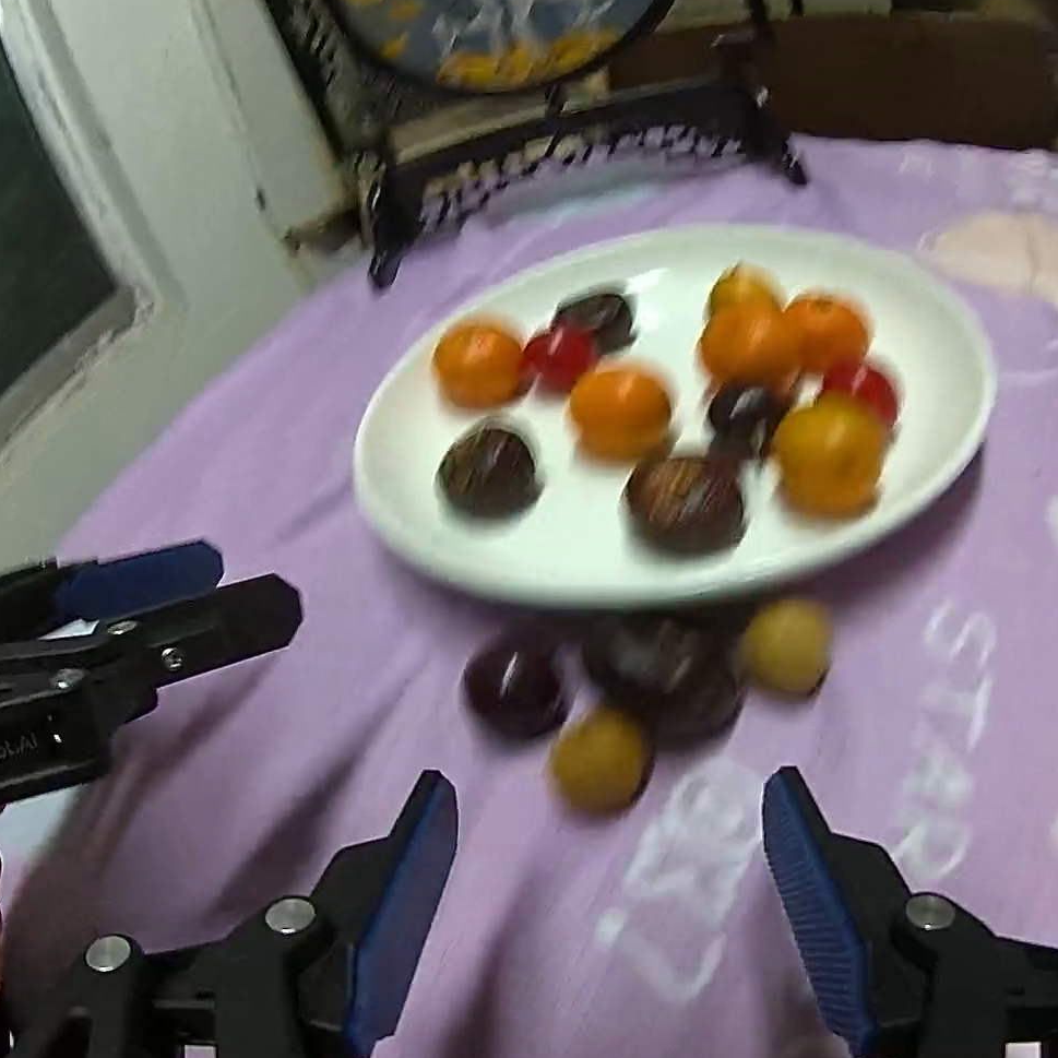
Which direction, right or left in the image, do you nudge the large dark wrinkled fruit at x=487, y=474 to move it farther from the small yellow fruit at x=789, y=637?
left
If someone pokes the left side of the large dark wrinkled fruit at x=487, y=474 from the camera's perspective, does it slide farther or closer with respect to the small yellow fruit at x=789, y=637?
closer
